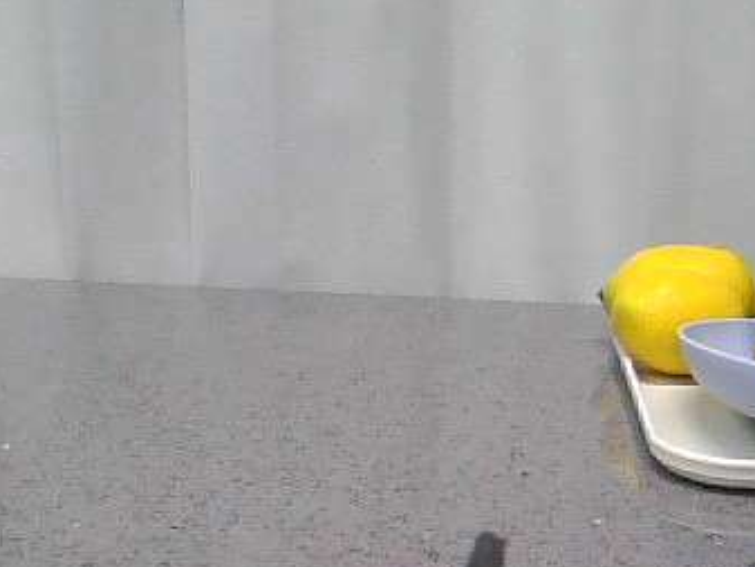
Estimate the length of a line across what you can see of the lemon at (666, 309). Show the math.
Real size: about 5.8 cm
Endpoints: (626, 350), (702, 274)
Size in the image = sqrt((702 - 626)^2 + (350 - 274)^2) = 107 px
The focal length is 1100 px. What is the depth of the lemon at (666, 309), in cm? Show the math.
Depth = focal length * real size / size in the image = 1100 * 5.8 / 107 = 59.6 cm
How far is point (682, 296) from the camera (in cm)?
57.4
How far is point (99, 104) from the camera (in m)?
0.746
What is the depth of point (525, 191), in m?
0.761
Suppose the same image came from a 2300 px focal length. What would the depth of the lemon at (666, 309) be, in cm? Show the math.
Depth = focal length * real size / size in the image = 2300 * 5.8 / 107 = 124.7 cm
